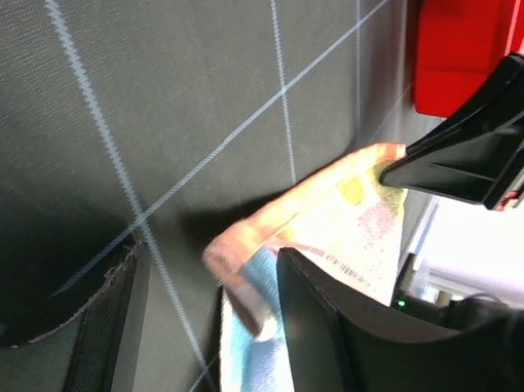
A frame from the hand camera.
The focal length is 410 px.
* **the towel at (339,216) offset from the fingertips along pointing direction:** 0.084 metres
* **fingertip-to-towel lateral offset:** Right 0.084 metres
